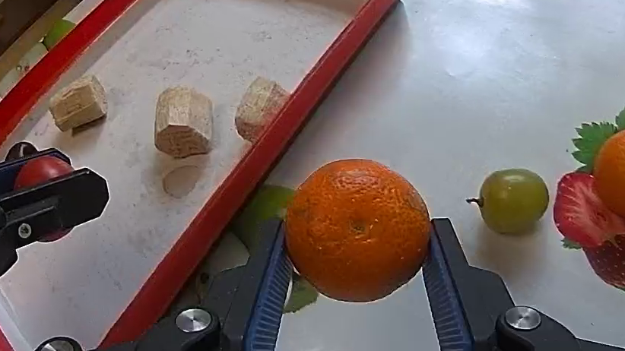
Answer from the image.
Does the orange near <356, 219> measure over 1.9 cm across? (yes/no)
Yes
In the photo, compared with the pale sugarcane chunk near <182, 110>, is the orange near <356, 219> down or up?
Down
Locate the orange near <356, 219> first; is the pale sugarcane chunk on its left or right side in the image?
Left
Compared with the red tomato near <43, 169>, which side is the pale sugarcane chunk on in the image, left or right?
Right
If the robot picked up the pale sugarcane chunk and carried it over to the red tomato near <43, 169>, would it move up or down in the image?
Down
